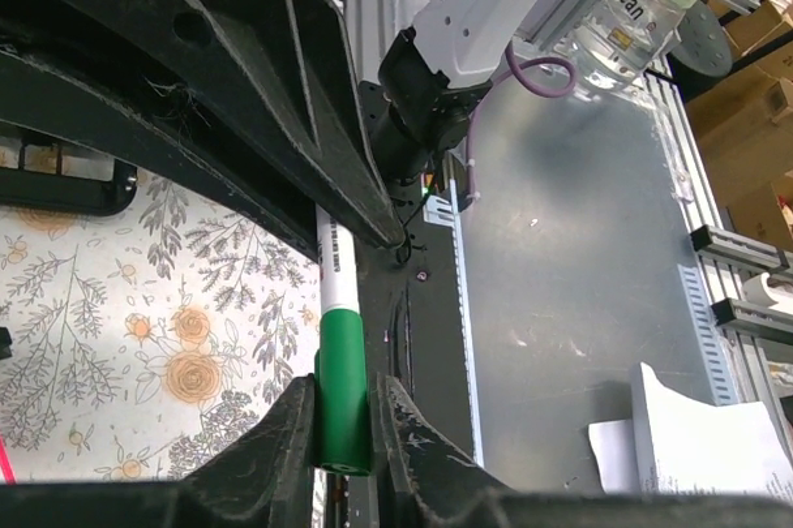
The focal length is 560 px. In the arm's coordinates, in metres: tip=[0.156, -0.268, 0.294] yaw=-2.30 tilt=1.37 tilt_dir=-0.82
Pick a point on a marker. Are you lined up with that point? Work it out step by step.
Marker: at (341, 357)
Where the gripper would land if lowered vertically: (197, 521)
Offset right in the image ≈ -0.009 m (measured in the arm's xy plane; from this camera angle, the point appears right of the landing spot)
Offset up in the image ≈ 0.001 m
Image right, in the arm's axes = (cos(yaw), sin(yaw)) = (cos(-2.30), sin(-2.30)) = (-0.666, -0.746)
Image up, in the arm's axes = (-sin(yaw), cos(yaw)) = (0.746, -0.666)
Move = offset right × image right + offset up × image up = -0.009 × (-0.666, -0.746) + 0.001 × (0.746, -0.666) = (0.007, 0.006) m
New position = tip + move = (0.156, -0.268) + (0.007, 0.006) = (0.163, -0.262) m
Length of the move = √(0.007² + 0.006²) = 0.009 m
Lined up (within 0.02 m)? 0.009 < 0.02, so yes
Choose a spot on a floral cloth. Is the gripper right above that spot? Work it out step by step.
Floral cloth: at (153, 300)
Where the gripper would land if lowered vertically: (197, 521)
Offset right in the image ≈ -0.054 m
Offset up in the image ≈ 0.160 m
Image right, in the arm's axes = (cos(yaw), sin(yaw)) = (cos(-2.30), sin(-2.30)) = (-0.666, -0.746)
Image up, in the arm's axes = (-sin(yaw), cos(yaw)) = (0.746, -0.666)
Move = offset right × image right + offset up × image up = -0.054 × (-0.666, -0.746) + 0.160 × (0.746, -0.666) = (0.155, -0.066) m
New position = tip + move = (0.156, -0.268) + (0.155, -0.066) = (0.311, -0.334) m
Length of the move = √(0.155² + (-0.066)²) = 0.168 m
Lined up (within 0.02 m)? 0.168 ≥ 0.02, so no
